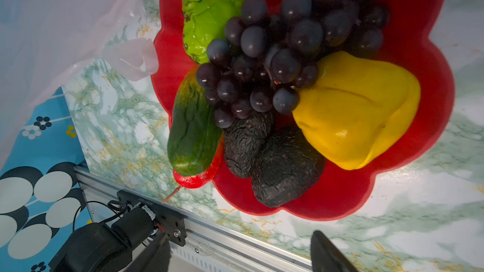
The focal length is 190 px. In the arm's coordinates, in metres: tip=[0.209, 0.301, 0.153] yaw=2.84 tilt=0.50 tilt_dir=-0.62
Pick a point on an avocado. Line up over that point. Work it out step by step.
Avocado: at (289, 163)
Spot straight below the gripper: (279, 170)
Gap right in the picture ~ 0.007 m
Gap up in the picture ~ 0.005 m
Picture right, in the arm's axes = (cos(yaw), sin(yaw)) = (cos(2.84), sin(2.84)) = (-0.955, 0.297)
Picture up, in the arm's axes = (-sin(yaw), cos(yaw)) = (-0.297, -0.955)
Move = gap right * picture right + gap up * picture up = 0.007 * (-0.955, 0.297) + 0.005 * (-0.297, -0.955) = (-0.008, -0.003) m
Target = tip + move = (0.209, 0.301) + (-0.008, -0.003) = (0.201, 0.298) m
Length of the move = sqrt((-0.008)**2 + (-0.003)**2) = 0.009 m
Lined up before moving (within 0.02 m)? 0.009 < 0.02, so yes
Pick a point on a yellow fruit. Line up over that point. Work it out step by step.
Yellow fruit: at (354, 114)
Spot straight below the gripper: (279, 170)
Gap right in the picture ~ 0.044 m
Gap up in the picture ~ 0.054 m
Picture right, in the arm's axes = (cos(yaw), sin(yaw)) = (cos(2.84), sin(2.84)) = (-0.955, 0.297)
Picture up, in the arm's axes = (-sin(yaw), cos(yaw)) = (-0.297, -0.955)
Move = gap right * picture right + gap up * picture up = 0.044 * (-0.955, 0.297) + 0.054 * (-0.297, -0.955) = (-0.058, -0.039) m
Target = tip + move = (0.209, 0.301) + (-0.058, -0.039) = (0.151, 0.262) m
Length of the move = sqrt((-0.058)**2 + (-0.039)**2) = 0.070 m
Lined up before moving (within 0.02 m)? 0.070 >= 0.02, so no
